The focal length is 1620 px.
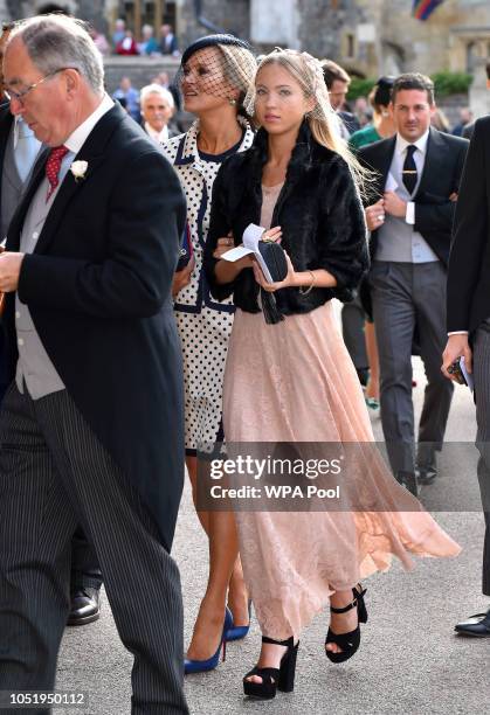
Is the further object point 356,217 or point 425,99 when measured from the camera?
point 425,99

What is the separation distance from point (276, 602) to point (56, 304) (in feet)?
4.98

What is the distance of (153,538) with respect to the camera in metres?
4.30

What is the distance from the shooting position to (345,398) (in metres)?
5.44

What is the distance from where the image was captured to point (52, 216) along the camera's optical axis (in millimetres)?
4219

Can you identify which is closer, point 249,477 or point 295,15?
point 249,477

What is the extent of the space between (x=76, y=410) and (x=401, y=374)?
3.97 meters

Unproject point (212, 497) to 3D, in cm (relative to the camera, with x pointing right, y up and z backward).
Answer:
(-11, -48, -560)

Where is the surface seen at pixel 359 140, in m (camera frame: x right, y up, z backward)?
(0.74, 1.40, -10.48)

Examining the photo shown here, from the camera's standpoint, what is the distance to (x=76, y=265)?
13.5 ft

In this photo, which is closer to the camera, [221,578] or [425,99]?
[221,578]

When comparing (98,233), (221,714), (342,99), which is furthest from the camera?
(342,99)

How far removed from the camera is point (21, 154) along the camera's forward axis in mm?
6004

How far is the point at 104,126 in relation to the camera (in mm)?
4258

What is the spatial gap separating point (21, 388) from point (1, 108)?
2.04 m

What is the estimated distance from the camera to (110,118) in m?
4.28

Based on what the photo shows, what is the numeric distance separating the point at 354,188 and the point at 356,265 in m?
0.26

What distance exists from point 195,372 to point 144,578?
5.28 feet

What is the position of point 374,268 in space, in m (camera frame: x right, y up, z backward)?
(0.66, 0.45, -8.22)

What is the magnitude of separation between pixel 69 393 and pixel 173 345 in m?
0.32

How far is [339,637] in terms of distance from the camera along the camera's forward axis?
5.43 m

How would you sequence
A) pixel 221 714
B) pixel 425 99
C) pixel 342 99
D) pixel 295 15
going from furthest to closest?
1. pixel 295 15
2. pixel 342 99
3. pixel 425 99
4. pixel 221 714

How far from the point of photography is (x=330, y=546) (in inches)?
209
